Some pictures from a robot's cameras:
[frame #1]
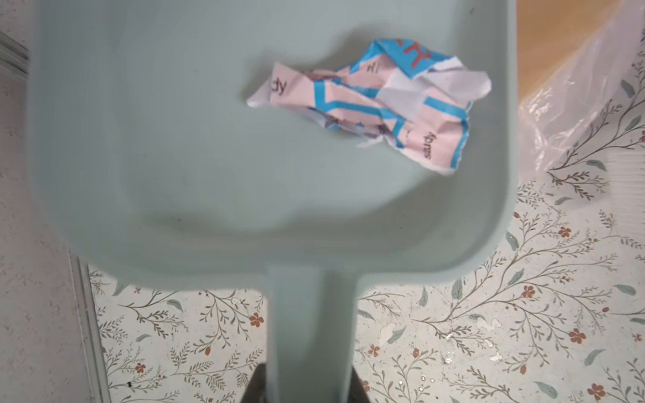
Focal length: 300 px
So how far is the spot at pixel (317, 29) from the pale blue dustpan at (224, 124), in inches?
1.7 in

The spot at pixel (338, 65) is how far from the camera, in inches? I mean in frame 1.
I'd say 4.1 in.

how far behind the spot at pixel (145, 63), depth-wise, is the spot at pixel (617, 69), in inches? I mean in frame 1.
About 3.6 in further away.

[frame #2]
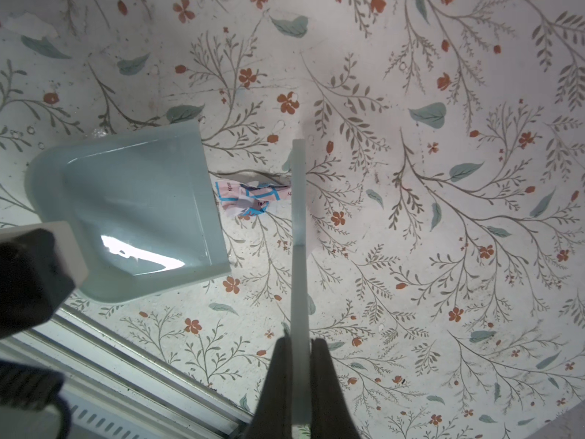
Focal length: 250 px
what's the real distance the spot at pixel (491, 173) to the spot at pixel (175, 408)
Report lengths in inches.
Just about 16.6 in.

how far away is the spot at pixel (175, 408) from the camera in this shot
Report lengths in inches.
I'd estimate 12.1 in.

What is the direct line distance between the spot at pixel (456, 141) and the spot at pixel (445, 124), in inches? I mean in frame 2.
They're about 0.7 in apart.

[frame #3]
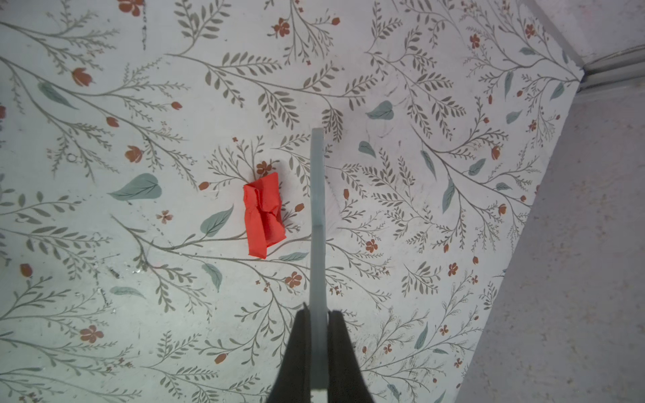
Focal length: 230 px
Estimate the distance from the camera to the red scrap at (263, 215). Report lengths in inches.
It's 7.5 in away.

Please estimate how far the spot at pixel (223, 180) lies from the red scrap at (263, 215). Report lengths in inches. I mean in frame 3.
~1.8 in

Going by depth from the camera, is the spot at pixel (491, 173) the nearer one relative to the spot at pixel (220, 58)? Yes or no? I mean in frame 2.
no

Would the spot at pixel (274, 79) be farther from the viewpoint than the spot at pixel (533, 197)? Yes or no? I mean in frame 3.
no

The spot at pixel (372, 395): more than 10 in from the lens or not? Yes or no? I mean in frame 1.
yes

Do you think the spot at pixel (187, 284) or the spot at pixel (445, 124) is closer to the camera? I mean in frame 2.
The closer one is the spot at pixel (445, 124).

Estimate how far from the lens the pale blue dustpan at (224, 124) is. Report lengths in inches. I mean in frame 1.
Looks like 3.7 in.

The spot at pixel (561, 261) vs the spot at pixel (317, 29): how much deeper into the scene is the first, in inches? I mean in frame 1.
Around 12.4 in deeper.

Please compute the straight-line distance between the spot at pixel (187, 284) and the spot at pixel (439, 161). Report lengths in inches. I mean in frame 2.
They're about 10.3 in apart.

